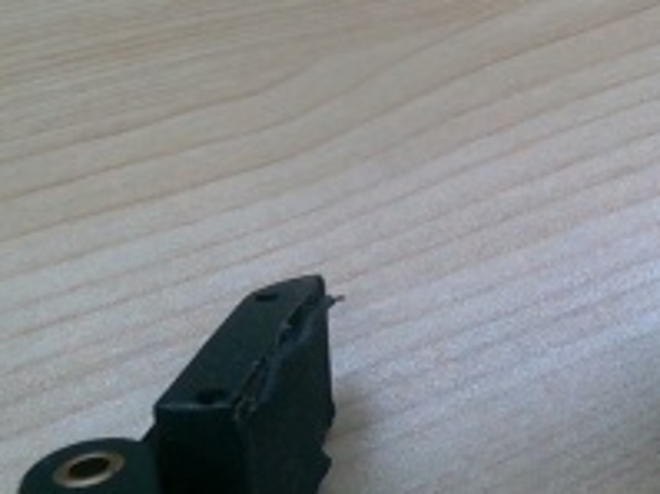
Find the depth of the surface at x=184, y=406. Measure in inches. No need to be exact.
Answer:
3 inches from the camera.
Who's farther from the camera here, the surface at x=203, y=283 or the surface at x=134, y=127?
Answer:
Probably the surface at x=134, y=127.
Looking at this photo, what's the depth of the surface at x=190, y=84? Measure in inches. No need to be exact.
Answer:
Somewhere near 6 inches.
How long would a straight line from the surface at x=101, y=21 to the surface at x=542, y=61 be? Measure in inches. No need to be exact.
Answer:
roughly 4 inches
